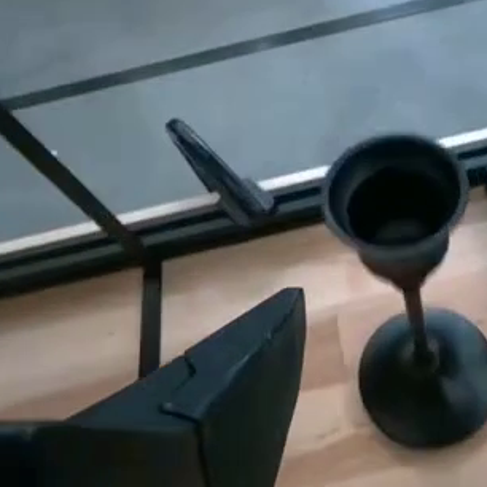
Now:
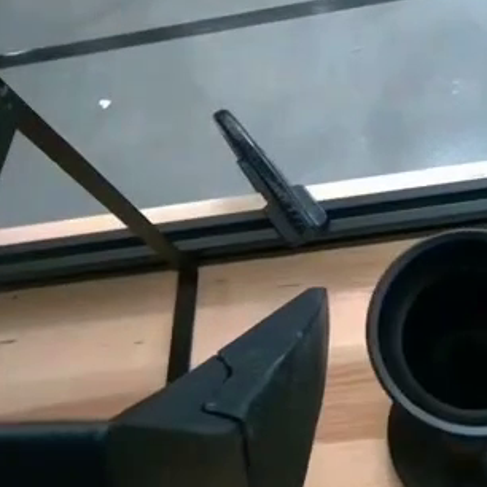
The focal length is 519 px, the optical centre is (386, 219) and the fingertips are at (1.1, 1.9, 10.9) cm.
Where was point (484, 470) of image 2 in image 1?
[439, 391]
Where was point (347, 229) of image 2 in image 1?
[293, 212]
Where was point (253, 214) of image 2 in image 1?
[209, 207]
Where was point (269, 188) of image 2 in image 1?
[222, 182]
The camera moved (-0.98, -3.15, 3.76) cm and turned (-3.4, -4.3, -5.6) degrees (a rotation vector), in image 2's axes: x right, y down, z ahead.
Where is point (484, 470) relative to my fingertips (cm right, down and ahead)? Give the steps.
Same point in image 1: (439, 391)
Lens distortion: small
Without the rotation = (439, 391) rotated by (3.4, 4.3, 5.6) degrees = (462, 365)
Shift in y = 365 - 470 = -105 px
Pixels from centre = 365 - 219 = 146 px
Depth = (focal length * move down - pixels from centre * move ahead) / shift = (519 * (-3.15) - 146 * 3.76) / (-105) = (-1634.85 - 548.96) / (-105) = -2183.81 / (-105) = 20.8 cm
Right of the camera = (x - centre x) * depth / focal length = (484 - 386) * 20.8 / 519 = 3.9 cm
Down from the camera = (y - centre y) * depth / focal length = (470 - 219) * 20.8 / 519 = 10.1 cm
From the fingertips = (right, down, depth) - fingertips = (3.9, 10.1, 20.8) - (1.1, 1.9, 10.9) = (2.8, 8.2, 9.9) cm
Would the fingertips close on that exact spot? no
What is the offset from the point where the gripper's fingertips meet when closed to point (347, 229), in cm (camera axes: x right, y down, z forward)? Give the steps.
Same point in image 1: (293, 212)
Lens distortion: small
Without the rotation = (293, 212) rotated by (3.4, 4.3, 5.6) degrees = (335, 174)
Shift in y = 174 - 229 = -55 px
Pixels from centre = 174 - 219 = -45 px
Depth = (focal length * move down - pixels from centre * move ahead) / shift = (519 * (-3.15) - (-45) * 3.76) / (-55) = (-1634.85 - (-169.2)) / (-55) = -1465.65 / (-55) = 26.6 cm
Right of the camera = (x - centre x) * depth / focal length = (347 - 386) * 26.6 / 519 = -2.0 cm
Down from the camera = (y - centre y) * depth / focal length = (229 - 219) * 26.6 / 519 = 0.5 cm
From the fingertips = (right, down, depth) - fingertips = (-2.0, 0.5, 26.6) - (1.1, 1.9, 10.9) = (-3.1, -1.4, 15.7) cm
Would the fingertips close on that exact spot? no
